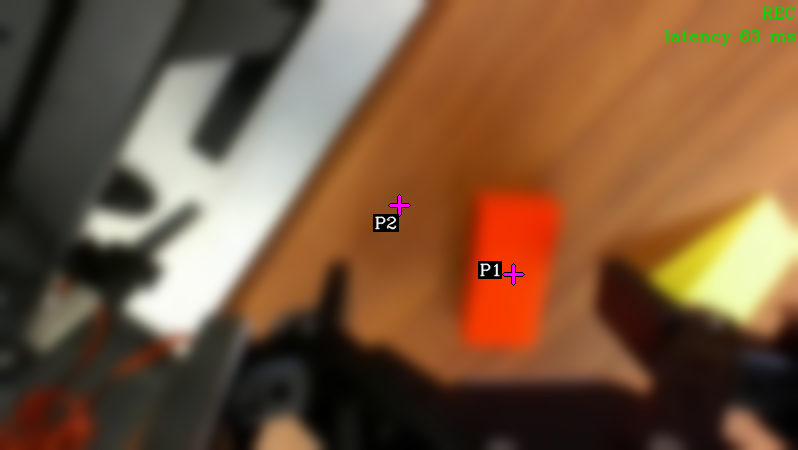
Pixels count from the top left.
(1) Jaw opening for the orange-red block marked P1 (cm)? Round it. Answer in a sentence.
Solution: The orange-red block marked P1 is approximately 3 centimetres in width.
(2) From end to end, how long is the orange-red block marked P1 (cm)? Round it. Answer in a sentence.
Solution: The length of the orange-red block marked P1 is about 6 centimetres.
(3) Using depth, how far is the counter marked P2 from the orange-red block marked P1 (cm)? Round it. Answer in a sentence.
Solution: The counter marked P2 and the orange-red block marked P1 are 5 centimetres apart.
